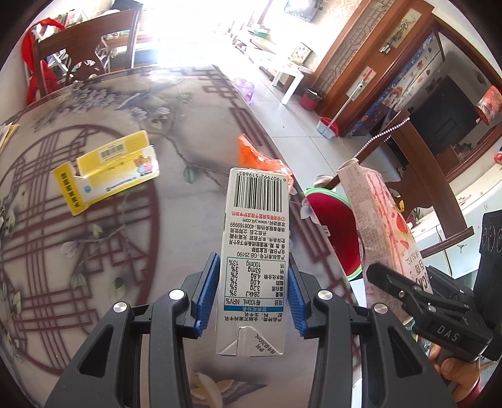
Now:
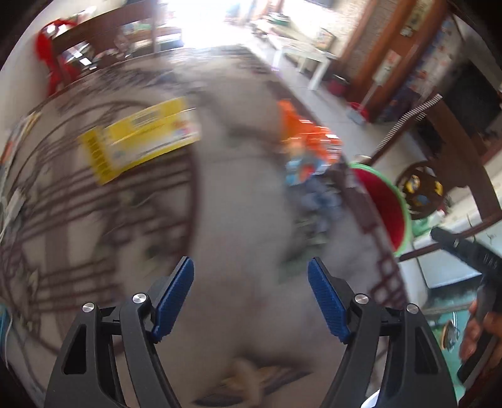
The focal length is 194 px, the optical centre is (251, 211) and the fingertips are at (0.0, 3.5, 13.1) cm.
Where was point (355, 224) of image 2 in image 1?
[307, 253]
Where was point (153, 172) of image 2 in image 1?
[119, 206]
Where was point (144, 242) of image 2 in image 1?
[112, 272]
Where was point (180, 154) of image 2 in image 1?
[142, 189]
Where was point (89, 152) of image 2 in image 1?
[62, 184]
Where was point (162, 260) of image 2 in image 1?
[130, 288]
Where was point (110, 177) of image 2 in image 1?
[80, 209]
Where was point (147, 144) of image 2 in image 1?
[114, 179]
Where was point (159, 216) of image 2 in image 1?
[125, 249]
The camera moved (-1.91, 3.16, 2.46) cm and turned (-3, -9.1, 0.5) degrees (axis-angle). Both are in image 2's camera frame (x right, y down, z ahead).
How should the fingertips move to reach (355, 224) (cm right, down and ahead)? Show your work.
Same point in image 1: (307, 253)
Lens distortion: too large to triangulate
Estimated depth ~ 24.4 cm
Right of the camera ~ 14.8 cm
Down from the camera ~ 1.8 cm
From the fingertips = (right, down, depth) - fingertips = (14.8, 1.8, 24.4) - (0.0, 3.5, 13.1) = (14.8, -1.7, 11.3) cm
Between the fingers? no
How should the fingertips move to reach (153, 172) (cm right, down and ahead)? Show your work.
Same point in image 1: (119, 206)
Lens distortion: too large to triangulate
Estimated depth ~ 21.9 cm
Right of the camera ~ -12.4 cm
Down from the camera ~ -4.9 cm
From the fingertips = (right, down, depth) - fingertips = (-12.4, -4.9, 21.9) - (0.0, 3.5, 13.1) = (-12.4, -8.4, 8.8) cm
Between the fingers? no
